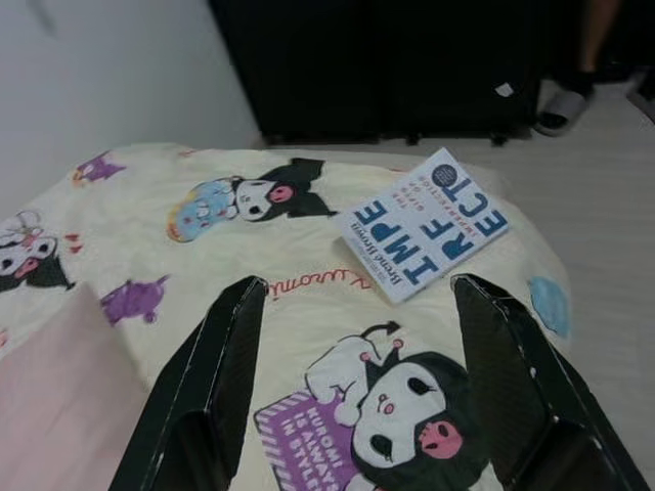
[request] closest to cam between pixel (265, 418) and the cream cartoon-print blanket at (155, 257)?
[reply] pixel (265, 418)
[request] Am I right that pixel (528, 398) is closer to the camera than pixel (288, 373), or not? Return a boolean.
[reply] true
[request] Pixel (604, 274) is how far from the camera (mm)? Number only.
[reply] 913
[request] Find the depth of pixel (63, 403). I need it in mm. Number only.
[reply] 405
[request] Now find how far pixel (604, 274) is from the cream cartoon-print blanket at (155, 257). I need it in mm. Number only.
[reply] 915
[request] Which object lies further away from the lens, pixel (205, 356) or pixel (288, 241)?
[reply] pixel (288, 241)
[request] Give an estimate of the distance between pixel (63, 403) and pixel (265, 418). I need it in mm. Number only.
[reply] 198
[request] Using depth, how far is pixel (205, 356) from pixel (288, 241) (mm)? Number only.
[reply] 520
